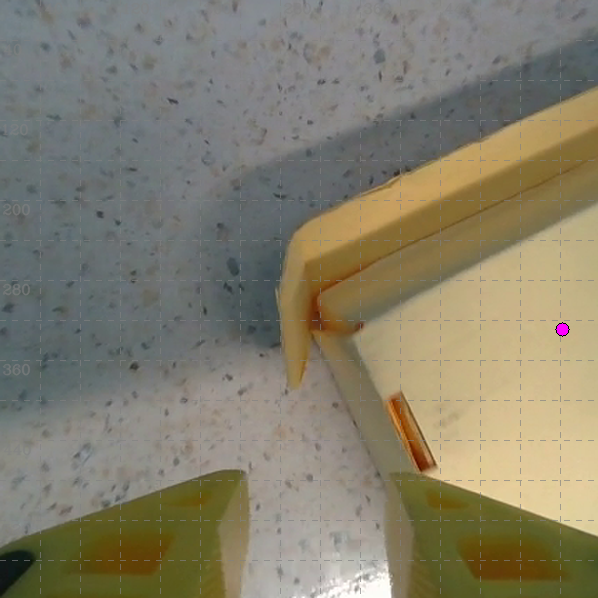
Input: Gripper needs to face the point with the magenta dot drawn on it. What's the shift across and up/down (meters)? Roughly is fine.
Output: right by 0.06m, then up by 0.00m
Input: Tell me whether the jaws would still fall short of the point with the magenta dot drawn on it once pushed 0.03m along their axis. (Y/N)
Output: Y
